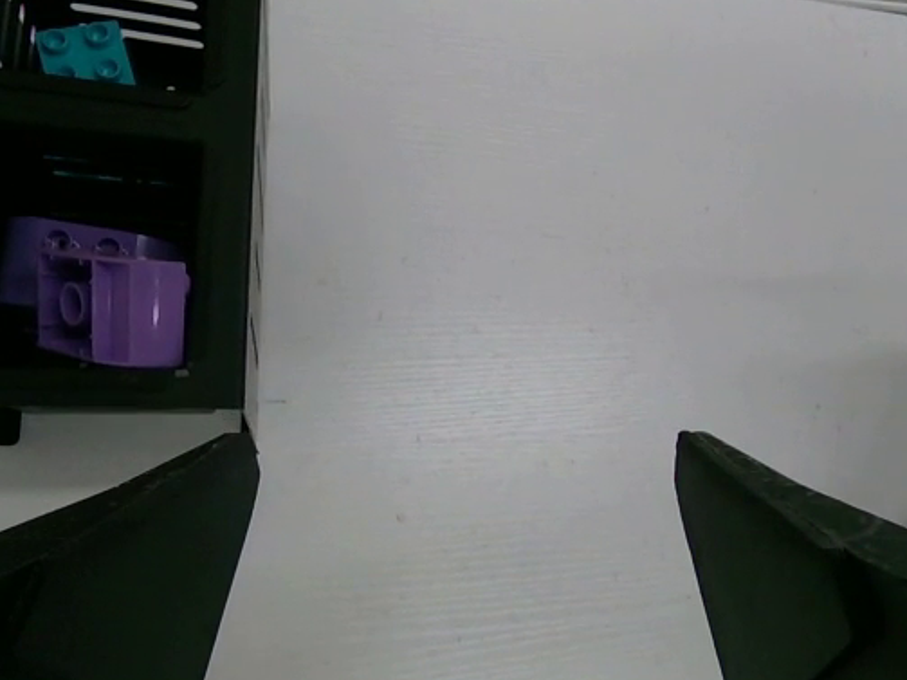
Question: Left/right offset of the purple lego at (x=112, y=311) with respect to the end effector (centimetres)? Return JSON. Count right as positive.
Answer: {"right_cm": -10.3}

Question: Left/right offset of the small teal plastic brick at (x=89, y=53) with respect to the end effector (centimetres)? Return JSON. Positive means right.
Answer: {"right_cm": -15.2}

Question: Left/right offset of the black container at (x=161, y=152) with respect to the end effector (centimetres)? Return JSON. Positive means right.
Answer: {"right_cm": -10.0}

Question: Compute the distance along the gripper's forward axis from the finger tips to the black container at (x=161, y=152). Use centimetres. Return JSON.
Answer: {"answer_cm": 11.7}

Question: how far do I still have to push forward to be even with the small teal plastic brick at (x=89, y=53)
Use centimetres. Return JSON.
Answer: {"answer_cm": 19.1}

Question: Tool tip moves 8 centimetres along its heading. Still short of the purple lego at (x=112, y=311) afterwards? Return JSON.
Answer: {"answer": false}

